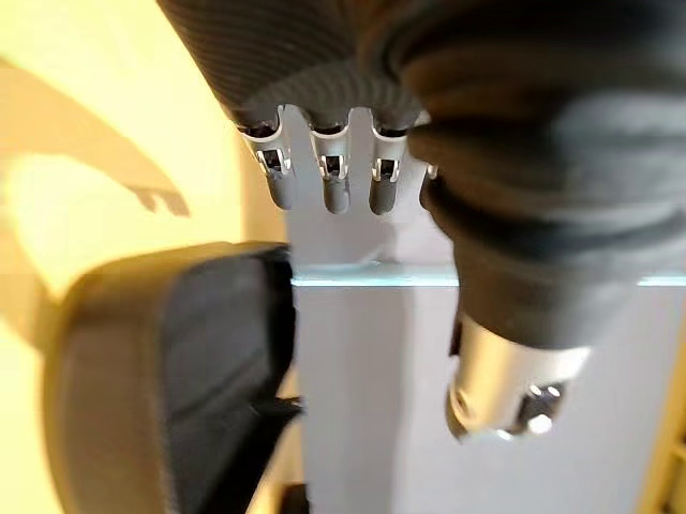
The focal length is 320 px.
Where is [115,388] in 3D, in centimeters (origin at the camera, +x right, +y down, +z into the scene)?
(-7.9, 4.0, 10.7)

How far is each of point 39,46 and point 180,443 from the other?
0.190m

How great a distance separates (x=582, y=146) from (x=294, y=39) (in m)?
0.056

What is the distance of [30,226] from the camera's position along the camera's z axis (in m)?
0.096

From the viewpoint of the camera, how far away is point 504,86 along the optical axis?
45 millimetres

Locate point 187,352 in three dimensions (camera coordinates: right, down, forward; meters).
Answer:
(-0.096, 0.050, 0.186)

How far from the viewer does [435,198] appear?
70mm

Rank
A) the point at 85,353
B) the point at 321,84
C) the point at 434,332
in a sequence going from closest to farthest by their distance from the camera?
the point at 321,84 → the point at 85,353 → the point at 434,332

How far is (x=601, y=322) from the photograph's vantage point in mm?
68

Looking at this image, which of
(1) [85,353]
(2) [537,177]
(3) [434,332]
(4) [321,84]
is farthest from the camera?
(3) [434,332]

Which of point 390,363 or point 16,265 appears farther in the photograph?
point 390,363

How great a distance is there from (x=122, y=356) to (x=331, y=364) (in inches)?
28.03

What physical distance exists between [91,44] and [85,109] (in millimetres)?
26

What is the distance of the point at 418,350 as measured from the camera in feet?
2.568

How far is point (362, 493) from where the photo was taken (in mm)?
861

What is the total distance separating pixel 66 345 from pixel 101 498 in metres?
0.055

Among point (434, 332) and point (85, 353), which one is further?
point (434, 332)

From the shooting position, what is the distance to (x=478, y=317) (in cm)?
7.7

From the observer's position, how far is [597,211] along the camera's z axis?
50 mm

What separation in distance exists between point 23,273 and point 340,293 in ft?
2.178

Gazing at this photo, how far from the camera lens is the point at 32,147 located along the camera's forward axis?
0.316 feet

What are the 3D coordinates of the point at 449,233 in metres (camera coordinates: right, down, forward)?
(0.021, -0.007, 0.070)

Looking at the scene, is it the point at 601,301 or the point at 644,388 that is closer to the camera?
the point at 601,301
